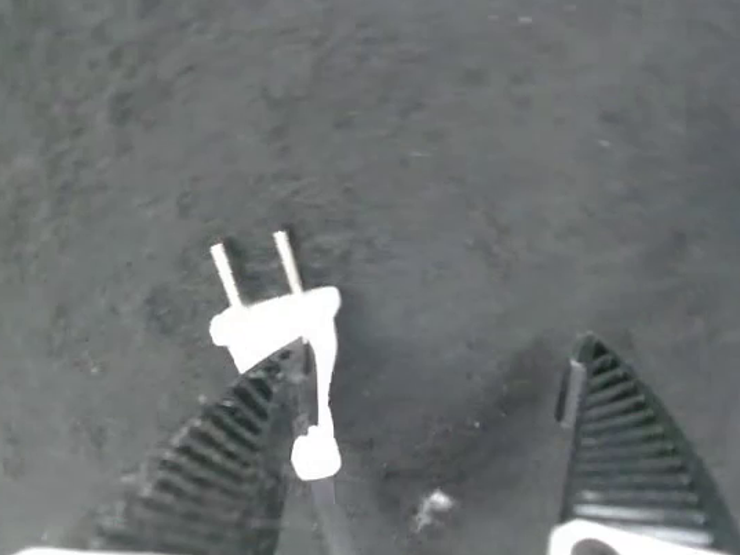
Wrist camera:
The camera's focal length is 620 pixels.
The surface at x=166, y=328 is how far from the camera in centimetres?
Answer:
13.3 cm
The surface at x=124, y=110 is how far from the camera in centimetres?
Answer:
11.4 cm
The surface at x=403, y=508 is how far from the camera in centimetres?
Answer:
15.7 cm
